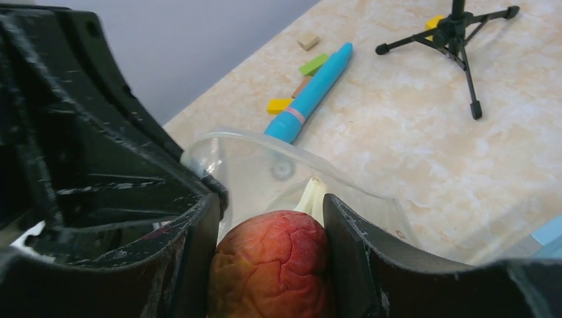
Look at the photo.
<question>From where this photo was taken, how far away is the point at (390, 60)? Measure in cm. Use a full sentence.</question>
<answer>The distance from the camera to the point at (390, 60) is 46.3 cm.</answer>
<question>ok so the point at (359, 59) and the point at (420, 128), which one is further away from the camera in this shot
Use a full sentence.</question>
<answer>Comparing the point at (420, 128) and the point at (359, 59), the more distant object is the point at (359, 59).</answer>
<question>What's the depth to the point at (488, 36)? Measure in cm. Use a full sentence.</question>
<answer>Looking through the camera, the point at (488, 36) is about 41.6 cm away.</answer>
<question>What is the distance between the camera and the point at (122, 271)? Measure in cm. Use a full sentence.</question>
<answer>The estimated depth of the point at (122, 271) from the camera is 5.2 cm.</answer>
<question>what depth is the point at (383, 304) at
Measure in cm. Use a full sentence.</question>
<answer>The estimated depth of the point at (383, 304) from the camera is 6.6 cm.</answer>
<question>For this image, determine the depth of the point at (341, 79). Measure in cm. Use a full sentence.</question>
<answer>The point at (341, 79) is at a depth of 48.2 cm.</answer>
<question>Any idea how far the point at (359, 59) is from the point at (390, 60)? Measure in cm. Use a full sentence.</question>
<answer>The point at (359, 59) and the point at (390, 60) are 5.3 cm apart.</answer>
